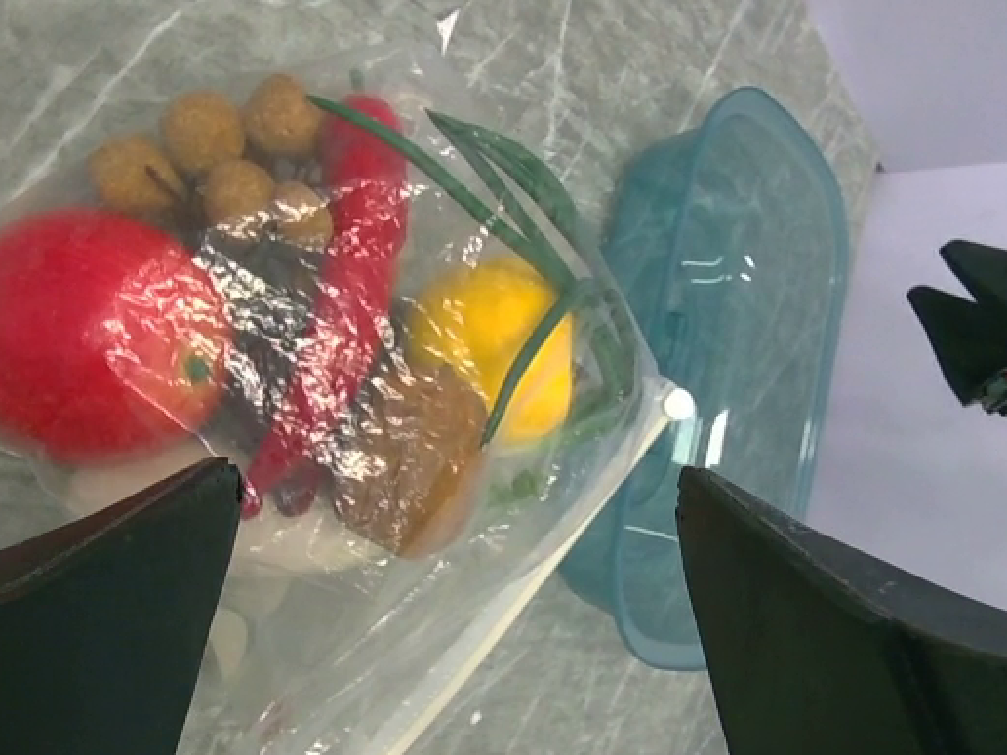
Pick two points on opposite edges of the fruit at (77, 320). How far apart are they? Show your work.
True span ≈ 7.3 cm
Endpoints: (54, 212), (106, 456)
Apparent span = sqrt((106 - 54)^2 + (456 - 212)^2) = 249 px
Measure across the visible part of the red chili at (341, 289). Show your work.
True span ≈ 12.1 cm
Endpoints: (298, 489), (375, 136)
Apparent span = sqrt((375 - 298)^2 + (489 - 136)^2) = 361 px
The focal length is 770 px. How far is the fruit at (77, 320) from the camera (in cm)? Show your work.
Depth = focal length * true span / apparent span = 770 * 7.3 / 249 = 22.6 cm
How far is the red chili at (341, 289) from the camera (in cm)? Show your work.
Depth = focal length * true span / apparent span = 770 * 12.1 / 361 = 25.8 cm
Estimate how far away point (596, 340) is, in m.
0.315
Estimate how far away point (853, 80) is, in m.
0.764
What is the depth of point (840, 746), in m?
0.081
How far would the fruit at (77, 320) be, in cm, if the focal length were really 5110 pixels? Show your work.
Depth = focal length * true span / apparent span = 5110 * 7.3 / 249 = 149.8 cm
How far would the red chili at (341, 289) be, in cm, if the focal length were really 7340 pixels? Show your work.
Depth = focal length * true span / apparent span = 7340 * 12.1 / 361 = 246.0 cm
